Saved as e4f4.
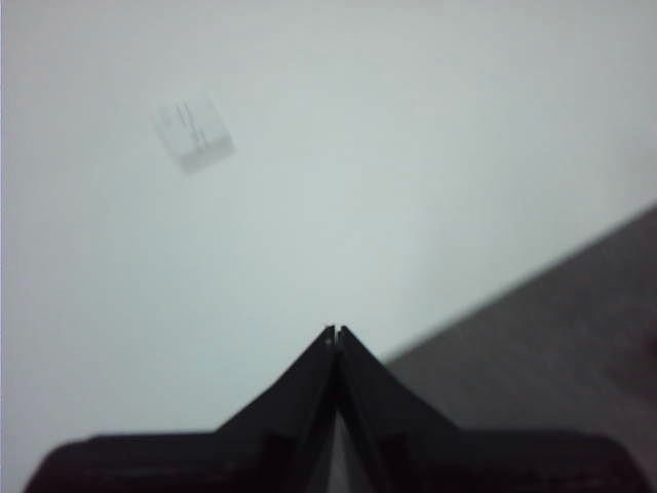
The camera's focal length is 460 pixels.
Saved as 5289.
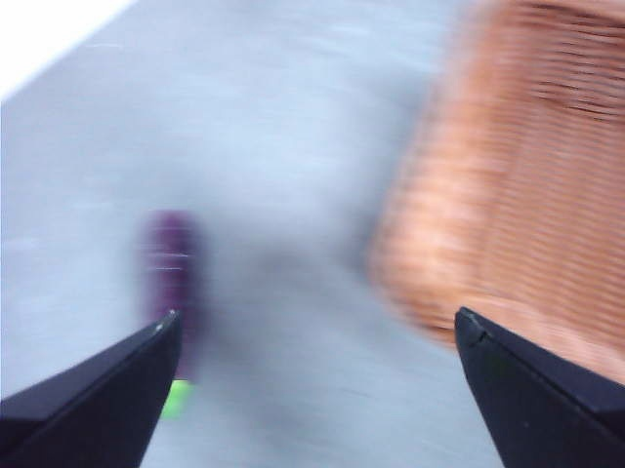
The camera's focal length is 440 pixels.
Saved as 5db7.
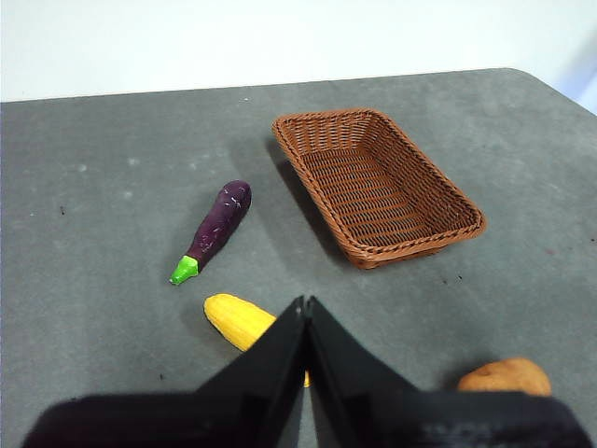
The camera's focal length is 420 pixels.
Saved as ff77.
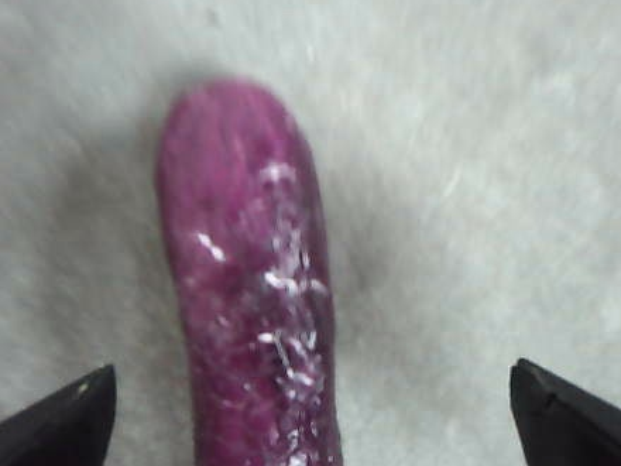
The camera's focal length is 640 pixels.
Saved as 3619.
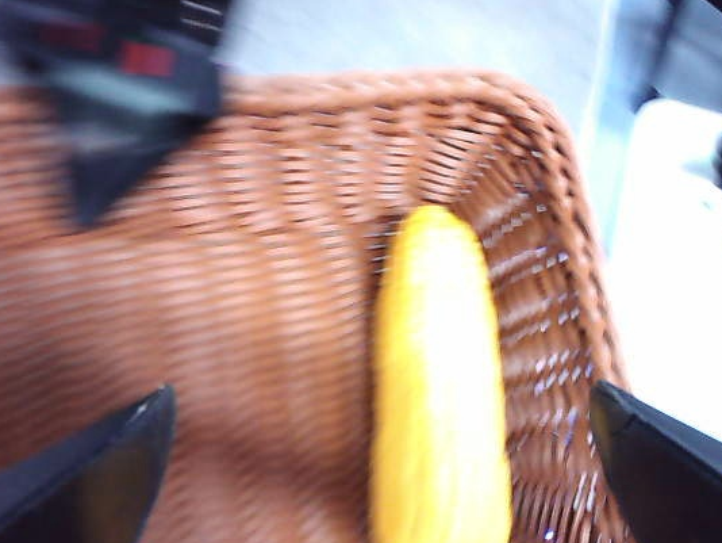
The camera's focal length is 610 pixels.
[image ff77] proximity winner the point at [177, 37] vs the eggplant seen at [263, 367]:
eggplant seen at [263, 367]
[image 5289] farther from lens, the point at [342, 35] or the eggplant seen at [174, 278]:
point at [342, 35]
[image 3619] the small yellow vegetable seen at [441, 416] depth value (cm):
24.4
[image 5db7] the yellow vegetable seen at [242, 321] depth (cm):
40.0
